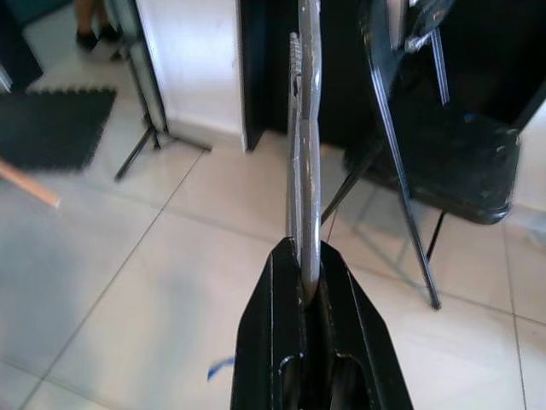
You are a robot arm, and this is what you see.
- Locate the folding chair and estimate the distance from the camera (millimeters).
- (461, 145), 844 millimeters
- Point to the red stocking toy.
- not found
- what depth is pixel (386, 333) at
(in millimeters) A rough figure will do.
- about 72 millimeters
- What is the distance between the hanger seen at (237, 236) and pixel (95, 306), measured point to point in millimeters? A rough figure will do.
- hanger not visible
